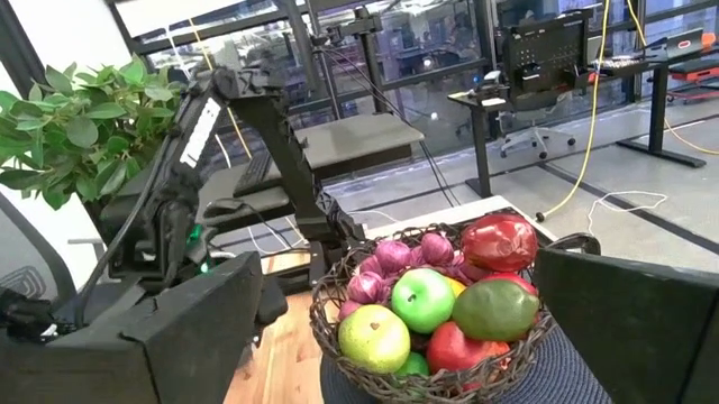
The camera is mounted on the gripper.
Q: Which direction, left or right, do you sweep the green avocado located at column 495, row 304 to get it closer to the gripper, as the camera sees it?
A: left
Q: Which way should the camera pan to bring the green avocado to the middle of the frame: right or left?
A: right
